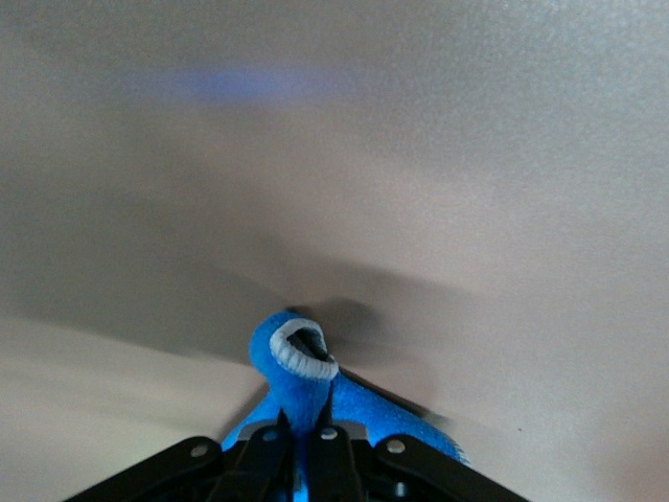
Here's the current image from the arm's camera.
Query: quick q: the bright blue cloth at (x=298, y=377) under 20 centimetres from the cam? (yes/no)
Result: yes
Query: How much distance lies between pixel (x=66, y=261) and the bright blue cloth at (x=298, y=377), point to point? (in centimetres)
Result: 8.4 centimetres
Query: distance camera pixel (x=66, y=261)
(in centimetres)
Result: 13.1 centimetres
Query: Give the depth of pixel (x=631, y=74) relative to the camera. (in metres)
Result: 0.089 metres
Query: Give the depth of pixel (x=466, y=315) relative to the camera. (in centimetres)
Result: 13.7 centimetres
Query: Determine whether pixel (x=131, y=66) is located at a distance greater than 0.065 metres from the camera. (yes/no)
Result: yes
